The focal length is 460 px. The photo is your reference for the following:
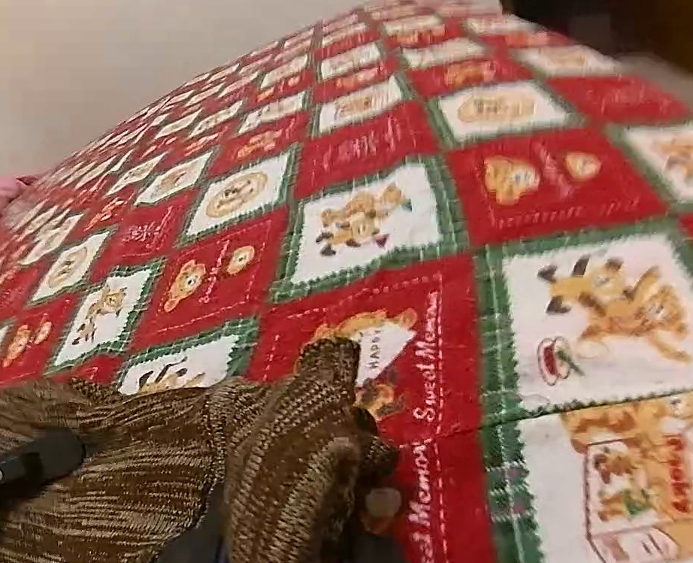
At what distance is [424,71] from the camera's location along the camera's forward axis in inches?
15.40

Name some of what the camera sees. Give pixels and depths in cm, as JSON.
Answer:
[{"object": "brown knit garment", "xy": [93, 477], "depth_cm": 14.1}]

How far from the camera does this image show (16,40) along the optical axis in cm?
150.7

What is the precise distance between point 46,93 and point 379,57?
1917mm

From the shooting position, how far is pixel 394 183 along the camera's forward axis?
247 millimetres

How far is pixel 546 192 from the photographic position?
198 mm

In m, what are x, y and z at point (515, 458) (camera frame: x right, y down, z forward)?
(0.047, 0.044, 0.111)

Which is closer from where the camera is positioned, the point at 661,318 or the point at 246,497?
the point at 246,497

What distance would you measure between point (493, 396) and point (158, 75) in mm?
2126

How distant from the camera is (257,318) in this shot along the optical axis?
0.671ft

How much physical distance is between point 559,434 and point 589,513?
2.5 centimetres

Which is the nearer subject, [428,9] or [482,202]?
[482,202]

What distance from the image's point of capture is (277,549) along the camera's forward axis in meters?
0.077

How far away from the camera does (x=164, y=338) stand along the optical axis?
8.80 inches

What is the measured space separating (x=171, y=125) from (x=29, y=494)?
2.227 ft

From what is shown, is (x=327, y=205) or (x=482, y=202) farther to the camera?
(x=327, y=205)

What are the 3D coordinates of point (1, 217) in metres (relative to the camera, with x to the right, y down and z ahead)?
(-1.039, -0.258, 1.132)

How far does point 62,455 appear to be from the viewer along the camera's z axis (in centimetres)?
14.7
